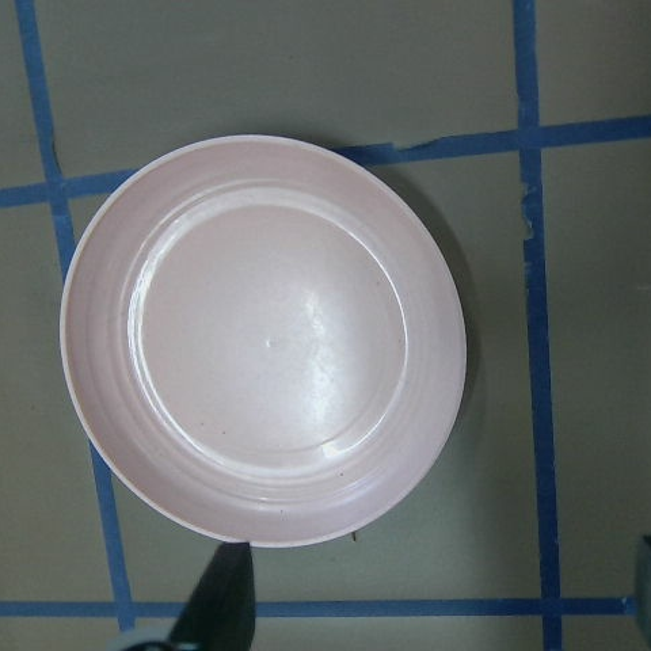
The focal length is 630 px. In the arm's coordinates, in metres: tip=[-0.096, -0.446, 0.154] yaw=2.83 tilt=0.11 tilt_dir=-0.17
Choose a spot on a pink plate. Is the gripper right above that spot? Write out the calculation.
Pink plate: at (262, 319)
Going straight down, the gripper lands at: (453, 407)
Error right in the picture: about -0.098 m
Error up in the picture: about 0.042 m
Picture right, in the arm's axes = (cos(yaw), sin(yaw)) = (cos(2.83), sin(2.83)) = (-0.952, 0.307)
Picture up, in the arm's axes = (-sin(yaw), cos(yaw)) = (-0.307, -0.952)
Move = error right * picture right + error up * picture up = -0.098 * (-0.952, 0.307) + 0.042 * (-0.307, -0.952) = (0.080, -0.070) m
Goal = tip + move = (-0.096, -0.446) + (0.080, -0.070) = (-0.016, -0.516) m
Distance to move = sqrt(0.080^2 + (-0.070)^2) = 0.106 m
Lined up (within 0.02 m)? 0.106 >= 0.02, so no
